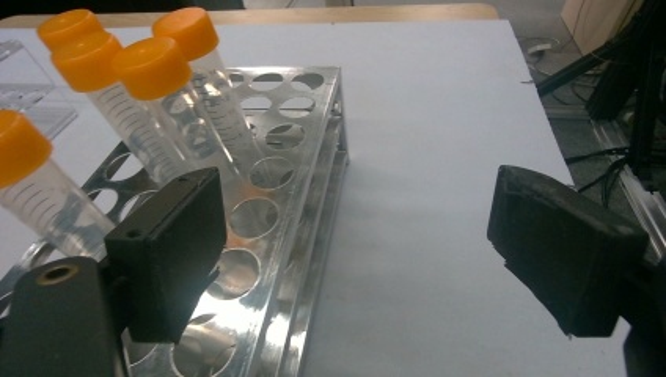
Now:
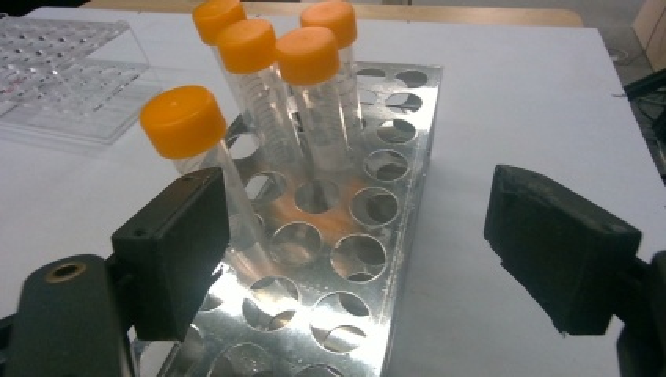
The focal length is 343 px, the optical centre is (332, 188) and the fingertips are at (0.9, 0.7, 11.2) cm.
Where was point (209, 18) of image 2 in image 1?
[56, 32]
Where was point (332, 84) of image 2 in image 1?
[194, 94]
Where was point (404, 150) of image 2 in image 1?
[291, 155]
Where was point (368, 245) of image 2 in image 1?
[249, 259]
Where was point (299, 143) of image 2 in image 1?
[183, 159]
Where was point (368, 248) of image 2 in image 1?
[250, 262]
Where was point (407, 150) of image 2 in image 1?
[295, 155]
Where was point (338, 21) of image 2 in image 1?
[186, 30]
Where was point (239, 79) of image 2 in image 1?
[94, 97]
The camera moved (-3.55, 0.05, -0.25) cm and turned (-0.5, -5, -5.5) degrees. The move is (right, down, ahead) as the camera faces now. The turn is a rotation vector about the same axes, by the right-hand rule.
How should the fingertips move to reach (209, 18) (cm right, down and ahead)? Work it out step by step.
Same point in image 1: (56, 32)
Lens distortion: small
With the camera's turn undone = (56, 32) rotated by (0.5, 5, 5.5) degrees = (116, 15)
Shift in x = 116 - 209 = -93 px
Pixels from centre = 116 - 332 = -216 px
Depth = (focal length * move right - pixels from centre * move ahead) / shift = (343 * (-3.55) - (-216) * (-0.25)) / (-93) = (-1217.65 - 54) / (-93) = -1271.65 / (-93) = 13.7 cm
Right of the camera = (x - centre x) * depth / focal length = (209 - 332) * 13.7 / 343 = -4.9 cm
Down from the camera = (y - centre y) * depth / focal length = (18 - 188) * 13.7 / 343 = -6.8 cm
Offset = (right, down, depth) - fingertips = (-4.9, -6.8, 13.7) - (0.9, 0.7, 11.2) = (-5.8, -7.5, 2.5) cm
Would closing now pinch that exact spot? no
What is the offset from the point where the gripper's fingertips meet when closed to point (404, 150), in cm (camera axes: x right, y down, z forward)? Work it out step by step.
Same point in image 1: (291, 155)
Lens distortion: small
With the camera's turn undone = (291, 155) rotated by (0.5, 5, 5.5) degrees = (325, 150)
Shift in x = 325 - 404 = -79 px
Pixels from centre = 325 - 332 = -7 px
Depth = (focal length * move right - pixels from centre * move ahead) / shift = (343 * (-3.55) - (-7) * (-0.25)) / (-79) = (-1217.65 - 1.75) / (-79) = -1219.4 / (-79) = 15.4 cm
Right of the camera = (x - centre x) * depth / focal length = (404 - 332) * 15.4 / 343 = 3.2 cm
Down from the camera = (y - centre y) * depth / focal length = (150 - 188) * 15.4 / 343 = -1.7 cm
Offset = (right, down, depth) - fingertips = (3.2, -1.7, 15.4) - (0.9, 0.7, 11.2) = (2.3, -2.4, 4.2) cm
Would closing now pinch that exact spot? no
